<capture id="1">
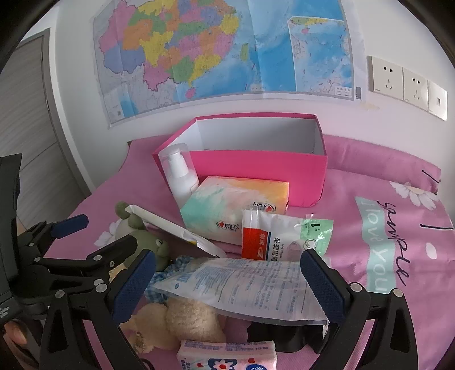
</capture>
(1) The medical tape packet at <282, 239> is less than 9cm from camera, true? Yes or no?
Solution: no
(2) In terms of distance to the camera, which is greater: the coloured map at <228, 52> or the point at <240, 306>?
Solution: the coloured map at <228, 52>
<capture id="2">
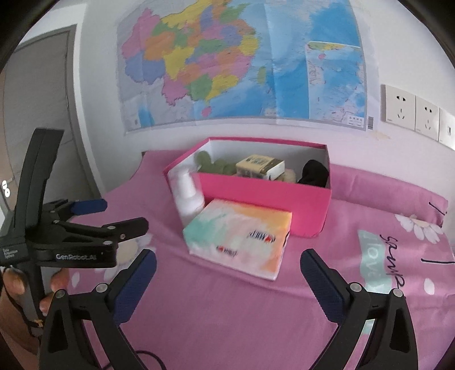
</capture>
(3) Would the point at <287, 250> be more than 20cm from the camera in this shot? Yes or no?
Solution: yes
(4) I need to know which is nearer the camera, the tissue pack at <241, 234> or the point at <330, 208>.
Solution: the tissue pack at <241, 234>
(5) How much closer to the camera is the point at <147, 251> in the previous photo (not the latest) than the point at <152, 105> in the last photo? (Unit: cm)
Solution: 43.3cm
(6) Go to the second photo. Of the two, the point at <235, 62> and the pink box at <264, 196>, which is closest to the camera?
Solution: the pink box at <264, 196>
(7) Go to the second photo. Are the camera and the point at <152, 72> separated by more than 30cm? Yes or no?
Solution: yes
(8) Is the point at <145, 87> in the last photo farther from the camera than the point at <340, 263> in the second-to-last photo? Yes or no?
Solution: yes
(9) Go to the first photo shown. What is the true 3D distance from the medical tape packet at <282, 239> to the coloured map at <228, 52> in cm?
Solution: approx. 41.0cm
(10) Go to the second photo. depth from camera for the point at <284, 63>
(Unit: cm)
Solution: approx. 28.2cm
